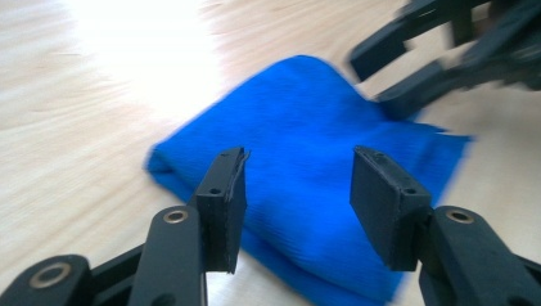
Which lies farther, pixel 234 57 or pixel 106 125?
pixel 234 57

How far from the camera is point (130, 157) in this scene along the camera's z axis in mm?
179

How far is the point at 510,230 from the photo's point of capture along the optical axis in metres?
0.17

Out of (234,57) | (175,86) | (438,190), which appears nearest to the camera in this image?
(438,190)

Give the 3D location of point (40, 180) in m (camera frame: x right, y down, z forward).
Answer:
(-0.136, 0.016, 0.163)

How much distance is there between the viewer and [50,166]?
170mm

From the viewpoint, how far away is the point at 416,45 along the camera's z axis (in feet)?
1.02

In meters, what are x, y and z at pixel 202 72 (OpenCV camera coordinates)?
(-0.060, -0.070, 0.244)

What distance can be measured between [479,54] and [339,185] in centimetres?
9.9

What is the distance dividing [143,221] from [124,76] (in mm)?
139

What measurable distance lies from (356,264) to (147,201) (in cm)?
11.8

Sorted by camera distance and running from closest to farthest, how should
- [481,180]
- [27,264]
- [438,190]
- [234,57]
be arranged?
[27,264], [438,190], [481,180], [234,57]

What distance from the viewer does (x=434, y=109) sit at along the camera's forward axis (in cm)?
23.8

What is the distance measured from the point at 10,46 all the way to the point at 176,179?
220mm

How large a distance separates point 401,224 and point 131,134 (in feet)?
0.59

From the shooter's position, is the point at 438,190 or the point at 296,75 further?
the point at 296,75

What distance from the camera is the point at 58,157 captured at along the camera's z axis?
0.17 m

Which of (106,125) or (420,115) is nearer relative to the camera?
(106,125)

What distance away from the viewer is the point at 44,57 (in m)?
0.24

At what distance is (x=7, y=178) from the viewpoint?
16.3 centimetres

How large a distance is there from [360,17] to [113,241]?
0.35m

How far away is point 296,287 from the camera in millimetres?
134

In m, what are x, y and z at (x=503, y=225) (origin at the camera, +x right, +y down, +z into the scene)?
(0.143, 0.045, 0.170)
